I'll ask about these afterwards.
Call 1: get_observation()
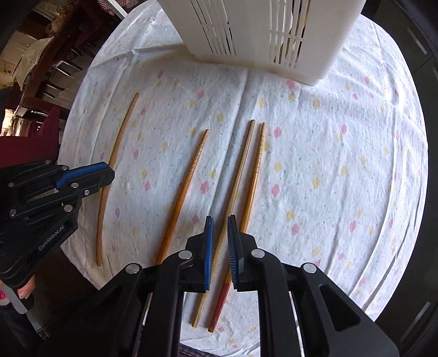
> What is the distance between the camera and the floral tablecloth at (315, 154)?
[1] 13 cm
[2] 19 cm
1
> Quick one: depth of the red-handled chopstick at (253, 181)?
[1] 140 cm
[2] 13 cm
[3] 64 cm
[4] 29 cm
2
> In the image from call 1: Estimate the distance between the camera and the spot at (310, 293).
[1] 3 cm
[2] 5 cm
2
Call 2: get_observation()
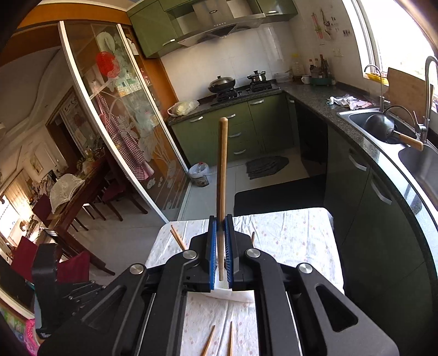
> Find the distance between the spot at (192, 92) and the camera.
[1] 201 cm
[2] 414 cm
1
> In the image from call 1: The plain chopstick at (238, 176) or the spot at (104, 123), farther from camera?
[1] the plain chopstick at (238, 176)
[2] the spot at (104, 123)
2
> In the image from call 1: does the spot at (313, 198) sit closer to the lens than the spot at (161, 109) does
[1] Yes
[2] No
1
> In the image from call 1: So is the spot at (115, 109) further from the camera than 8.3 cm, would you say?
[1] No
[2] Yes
2
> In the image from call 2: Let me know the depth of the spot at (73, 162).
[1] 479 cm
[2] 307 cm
2
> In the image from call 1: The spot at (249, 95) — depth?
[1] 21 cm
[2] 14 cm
2
